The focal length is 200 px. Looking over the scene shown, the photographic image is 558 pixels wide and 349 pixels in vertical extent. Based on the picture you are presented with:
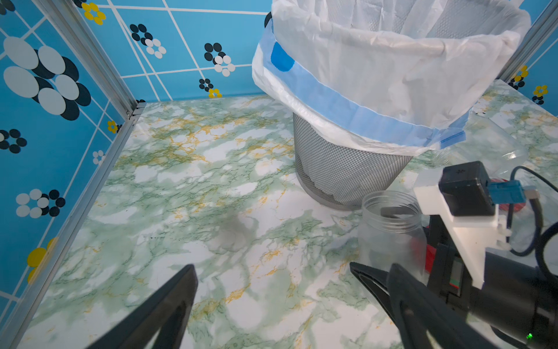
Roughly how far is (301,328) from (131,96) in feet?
2.118

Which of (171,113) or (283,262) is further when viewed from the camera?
(171,113)

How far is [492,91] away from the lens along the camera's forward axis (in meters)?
0.607

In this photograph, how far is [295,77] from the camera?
18.5 centimetres

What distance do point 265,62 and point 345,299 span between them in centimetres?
30.5

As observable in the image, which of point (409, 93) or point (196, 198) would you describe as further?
point (196, 198)

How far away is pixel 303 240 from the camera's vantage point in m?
0.325

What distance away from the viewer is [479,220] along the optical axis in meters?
0.145

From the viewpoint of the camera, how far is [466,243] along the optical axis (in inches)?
6.17

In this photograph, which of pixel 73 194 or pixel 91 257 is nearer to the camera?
pixel 91 257

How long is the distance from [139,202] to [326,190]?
0.349m

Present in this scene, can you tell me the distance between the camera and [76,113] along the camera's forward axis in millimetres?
390

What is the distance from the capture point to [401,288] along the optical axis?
0.274 feet

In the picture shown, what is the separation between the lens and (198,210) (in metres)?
0.356

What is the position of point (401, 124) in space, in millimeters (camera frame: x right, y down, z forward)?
(106, -35, 183)

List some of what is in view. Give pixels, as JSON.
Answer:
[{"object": "grey mesh bucket", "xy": [341, 169]}]

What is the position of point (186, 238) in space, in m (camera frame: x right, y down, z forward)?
(-0.172, 0.116, 0.327)

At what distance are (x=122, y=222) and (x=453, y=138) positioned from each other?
1.653 feet
